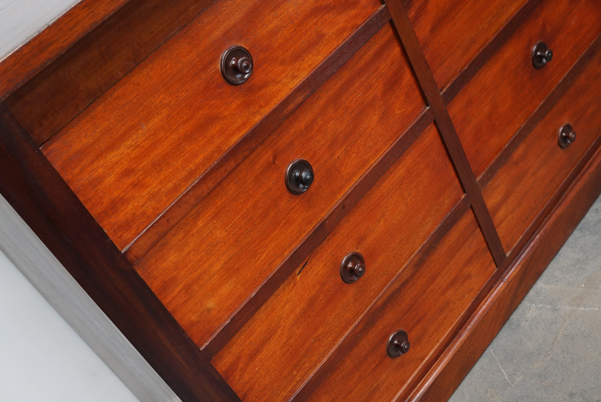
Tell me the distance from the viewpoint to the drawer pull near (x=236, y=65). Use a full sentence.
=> The drawer pull near (x=236, y=65) is at a depth of 41in.
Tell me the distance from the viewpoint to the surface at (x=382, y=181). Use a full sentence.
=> The surface at (x=382, y=181) is at a depth of 49in.
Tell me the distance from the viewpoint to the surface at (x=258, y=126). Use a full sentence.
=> The surface at (x=258, y=126) is at a depth of 43in.
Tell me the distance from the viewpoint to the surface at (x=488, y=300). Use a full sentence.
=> The surface at (x=488, y=300) is at a depth of 59in.
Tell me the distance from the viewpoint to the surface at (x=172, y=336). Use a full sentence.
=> The surface at (x=172, y=336) is at a depth of 41in.
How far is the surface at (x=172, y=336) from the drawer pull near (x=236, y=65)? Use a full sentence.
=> The estimated distance from the drawer pull near (x=236, y=65) to the surface at (x=172, y=336) is 14in.
